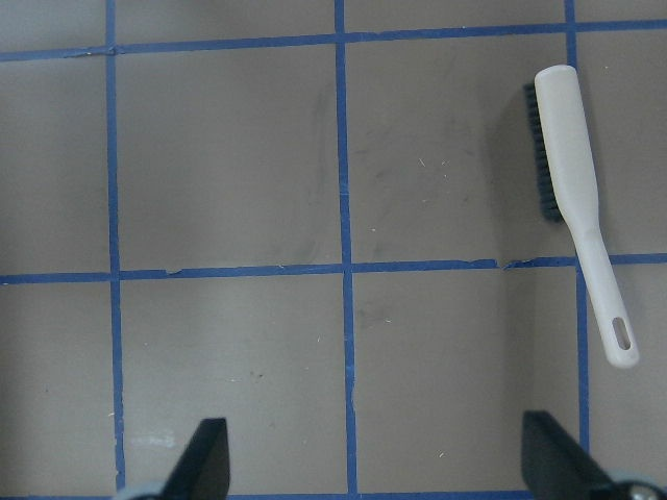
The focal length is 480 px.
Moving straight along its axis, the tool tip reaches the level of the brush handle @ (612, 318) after 0.250 meters.
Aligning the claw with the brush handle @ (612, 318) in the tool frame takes 0.220 meters to the right and 0.024 meters down.
